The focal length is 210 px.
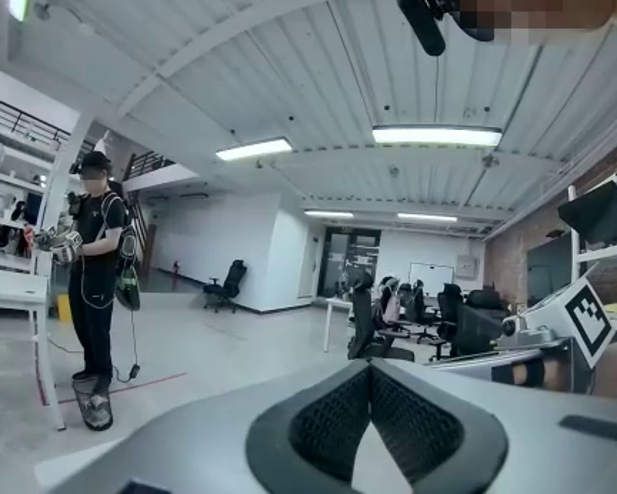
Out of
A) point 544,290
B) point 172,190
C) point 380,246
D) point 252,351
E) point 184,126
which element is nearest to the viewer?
point 544,290

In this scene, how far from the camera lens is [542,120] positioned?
3.749ft

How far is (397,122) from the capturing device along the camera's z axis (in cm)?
204.1

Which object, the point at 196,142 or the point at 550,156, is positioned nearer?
the point at 550,156

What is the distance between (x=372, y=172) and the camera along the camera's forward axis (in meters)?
3.321

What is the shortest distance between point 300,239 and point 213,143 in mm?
2855

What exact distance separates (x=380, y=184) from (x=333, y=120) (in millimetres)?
1749

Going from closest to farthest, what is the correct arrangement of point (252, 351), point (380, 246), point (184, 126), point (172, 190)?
1. point (252, 351)
2. point (184, 126)
3. point (380, 246)
4. point (172, 190)

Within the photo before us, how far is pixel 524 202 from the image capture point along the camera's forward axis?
244.2cm

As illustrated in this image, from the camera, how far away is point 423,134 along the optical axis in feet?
5.395

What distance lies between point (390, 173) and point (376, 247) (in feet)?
6.079

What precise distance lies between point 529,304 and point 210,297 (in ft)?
17.754

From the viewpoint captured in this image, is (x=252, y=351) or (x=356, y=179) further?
(x=356, y=179)

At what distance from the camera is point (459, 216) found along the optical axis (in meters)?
3.504

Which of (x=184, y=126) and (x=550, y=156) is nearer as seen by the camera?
(x=550, y=156)

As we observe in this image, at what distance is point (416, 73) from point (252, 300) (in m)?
4.582

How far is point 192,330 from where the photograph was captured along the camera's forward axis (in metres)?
2.917

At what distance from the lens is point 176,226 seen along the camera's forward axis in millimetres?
5753

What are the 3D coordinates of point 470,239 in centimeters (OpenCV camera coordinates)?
(343.7, -18.7, 379.2)

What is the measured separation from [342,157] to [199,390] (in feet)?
10.006

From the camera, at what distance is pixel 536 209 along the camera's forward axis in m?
2.073

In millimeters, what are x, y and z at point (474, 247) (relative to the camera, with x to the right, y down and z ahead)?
(3502, 4, 3724)

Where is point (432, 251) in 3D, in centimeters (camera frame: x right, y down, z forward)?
(257.5, 10.3, 404.7)
